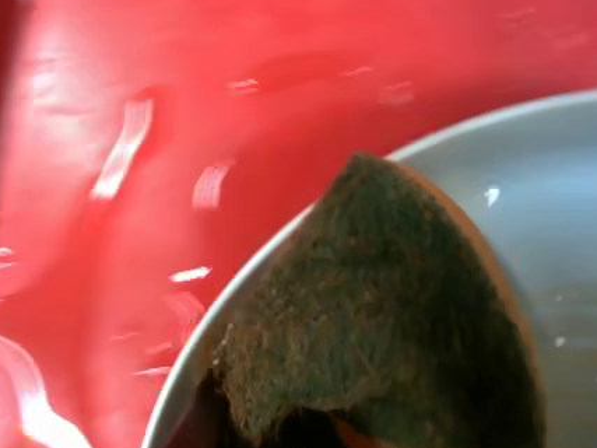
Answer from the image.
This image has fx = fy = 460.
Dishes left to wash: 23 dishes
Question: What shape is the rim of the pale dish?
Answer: The rim is curved, like part of a circle.

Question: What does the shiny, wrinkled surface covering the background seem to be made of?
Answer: Glossy plastic or vinyl

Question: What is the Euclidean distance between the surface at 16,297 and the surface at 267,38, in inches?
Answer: 3.3

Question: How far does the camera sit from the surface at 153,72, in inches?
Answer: 3.9

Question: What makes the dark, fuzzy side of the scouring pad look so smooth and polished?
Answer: It isn't smooth; it's rough and fibrous.

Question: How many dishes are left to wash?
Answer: 23 dishes

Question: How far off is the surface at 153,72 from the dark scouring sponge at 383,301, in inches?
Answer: 2.7

